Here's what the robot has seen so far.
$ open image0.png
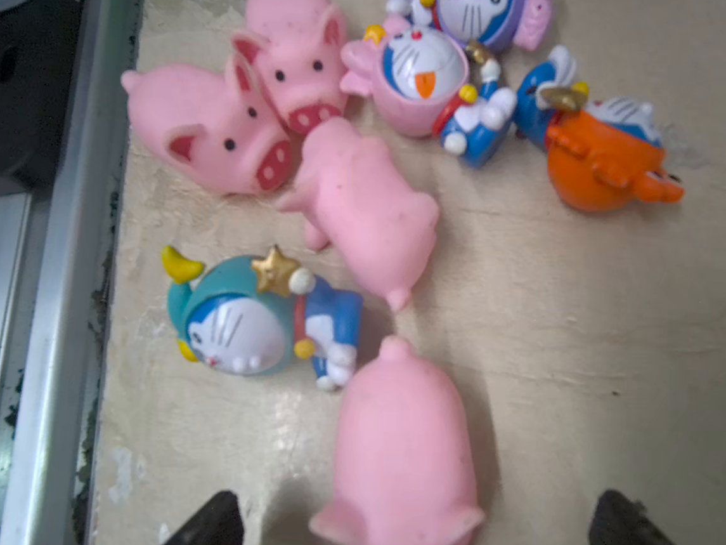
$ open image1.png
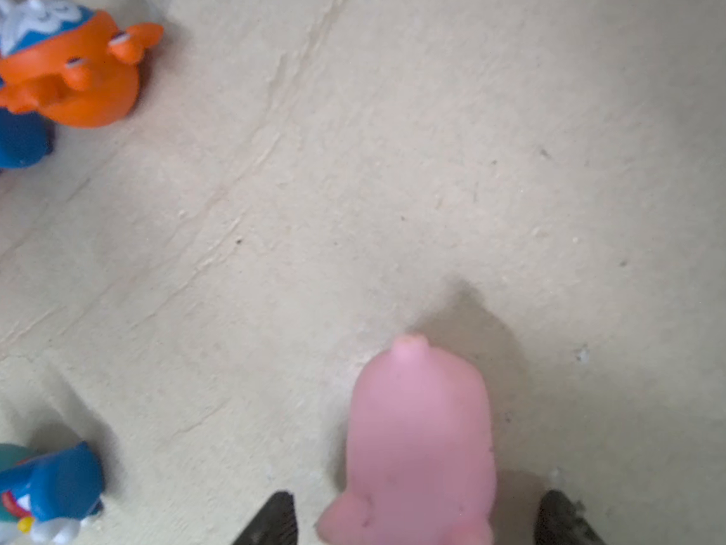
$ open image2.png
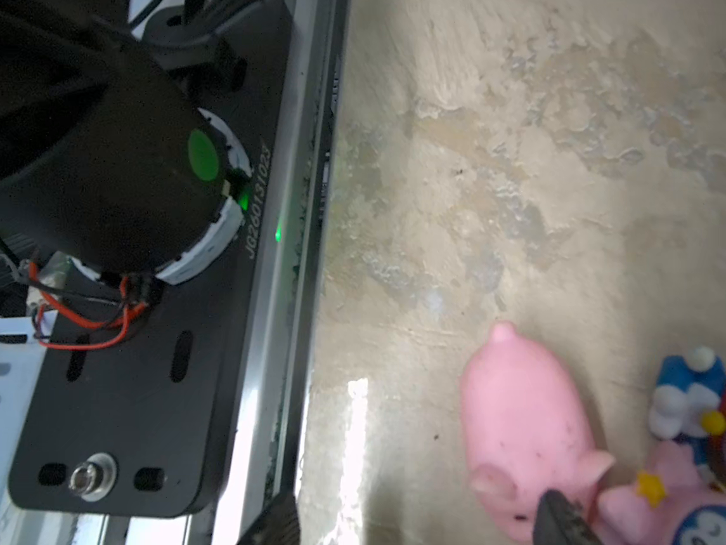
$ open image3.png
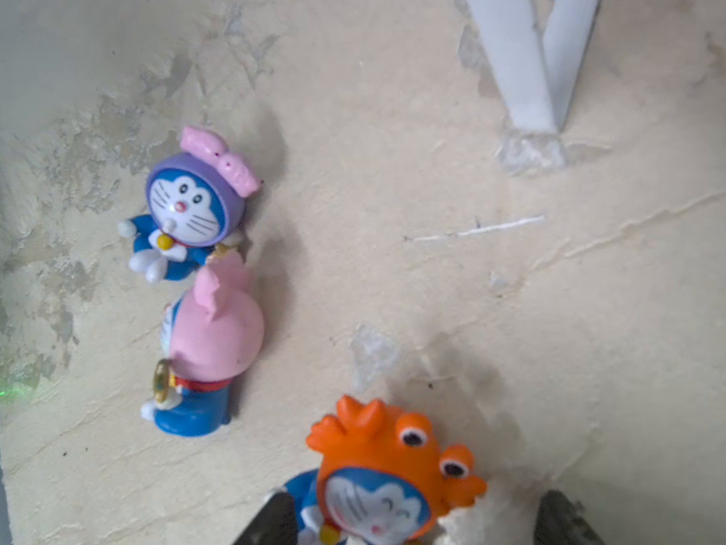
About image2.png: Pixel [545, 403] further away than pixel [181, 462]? no
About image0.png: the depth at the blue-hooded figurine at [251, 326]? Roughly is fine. The blue-hooded figurine at [251, 326] sits about 10 centimeters away.
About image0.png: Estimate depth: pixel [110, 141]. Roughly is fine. Maybe 18 centimeters.
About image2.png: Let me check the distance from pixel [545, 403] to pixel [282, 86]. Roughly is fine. Looks like 16 centimeters.
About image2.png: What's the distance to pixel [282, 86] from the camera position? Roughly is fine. Around 19 centimeters.
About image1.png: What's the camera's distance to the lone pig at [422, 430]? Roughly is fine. The lone pig at [422, 430] sits about 8 centimeters away.
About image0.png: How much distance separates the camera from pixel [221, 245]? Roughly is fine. 14 centimeters or so.
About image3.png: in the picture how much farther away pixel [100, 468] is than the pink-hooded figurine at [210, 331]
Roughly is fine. Pixel [100, 468] sits 5 centimeters further back.
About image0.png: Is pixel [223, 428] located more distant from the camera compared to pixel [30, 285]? no
